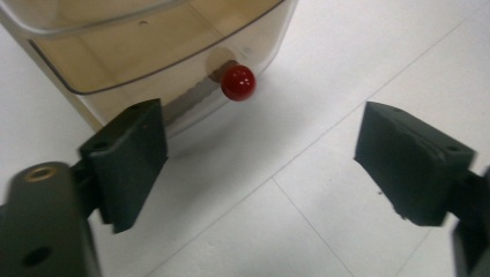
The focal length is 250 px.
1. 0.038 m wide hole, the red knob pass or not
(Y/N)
Y
